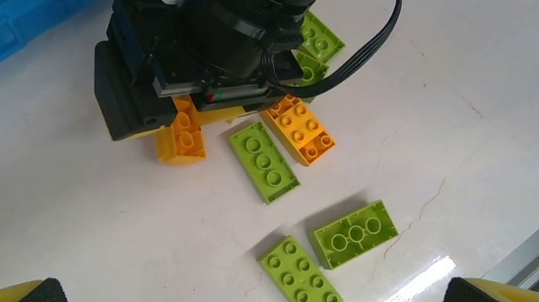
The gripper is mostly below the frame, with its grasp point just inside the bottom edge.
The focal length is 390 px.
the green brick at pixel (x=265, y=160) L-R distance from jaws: right 1.2 centimetres
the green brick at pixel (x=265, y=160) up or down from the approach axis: down
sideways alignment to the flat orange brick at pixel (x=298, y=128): right 3.9 centimetres
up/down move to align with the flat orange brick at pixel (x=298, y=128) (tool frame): down 4.7 centimetres
